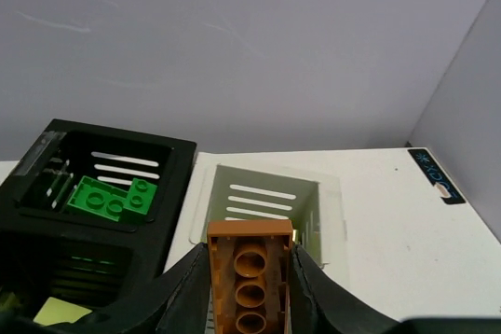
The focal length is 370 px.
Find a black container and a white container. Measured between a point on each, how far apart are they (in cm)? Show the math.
Black container: pixel (107, 134), depth ≈ 26.3 cm
White container: pixel (332, 216), depth ≈ 24.9 cm
Offset in the image plane ≈ 17.1 cm
Depth offset = 26.3 - 24.9 = 1.4 cm
Total distance = √(offset in the image plane² + depth offset²) = √(17.1² + 1.4²) = 17.2 cm
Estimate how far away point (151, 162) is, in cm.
28.0
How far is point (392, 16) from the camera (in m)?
0.423
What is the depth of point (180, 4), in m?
0.359
